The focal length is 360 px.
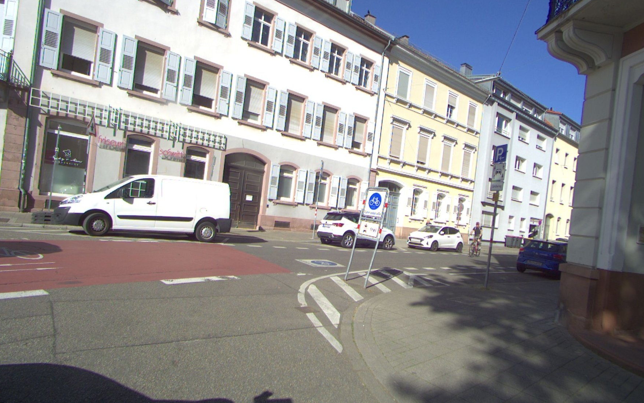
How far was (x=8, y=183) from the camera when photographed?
42.1 ft

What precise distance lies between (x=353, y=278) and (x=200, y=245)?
4.99 m

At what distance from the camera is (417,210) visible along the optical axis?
26.3 m

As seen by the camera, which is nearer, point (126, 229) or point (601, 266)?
point (601, 266)

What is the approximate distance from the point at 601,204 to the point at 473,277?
7237mm

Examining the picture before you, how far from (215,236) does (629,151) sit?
10.5 meters

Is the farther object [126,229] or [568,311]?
[126,229]

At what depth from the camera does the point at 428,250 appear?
20.5 meters

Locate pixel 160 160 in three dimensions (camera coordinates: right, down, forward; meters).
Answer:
(-6.92, -1.66, 15.71)

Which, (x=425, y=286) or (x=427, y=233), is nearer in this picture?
(x=425, y=286)

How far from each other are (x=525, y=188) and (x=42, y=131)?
3703cm

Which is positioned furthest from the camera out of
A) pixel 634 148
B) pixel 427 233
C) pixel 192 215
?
pixel 427 233

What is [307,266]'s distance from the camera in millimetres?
9511

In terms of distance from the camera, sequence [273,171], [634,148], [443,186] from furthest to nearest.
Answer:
[443,186], [273,171], [634,148]

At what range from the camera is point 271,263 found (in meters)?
9.17

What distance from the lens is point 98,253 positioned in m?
7.36

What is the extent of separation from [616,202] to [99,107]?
1618 centimetres

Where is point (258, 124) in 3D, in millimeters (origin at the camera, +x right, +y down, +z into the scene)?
(-3207, -3767, 18481)

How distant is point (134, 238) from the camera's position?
10.9 m

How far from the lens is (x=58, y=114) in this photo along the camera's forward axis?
13586 millimetres

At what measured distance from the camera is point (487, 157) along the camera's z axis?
30.4m

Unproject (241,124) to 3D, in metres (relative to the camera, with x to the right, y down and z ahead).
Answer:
(-3.88, -3.59, 17.73)

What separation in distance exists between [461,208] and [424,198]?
2754mm
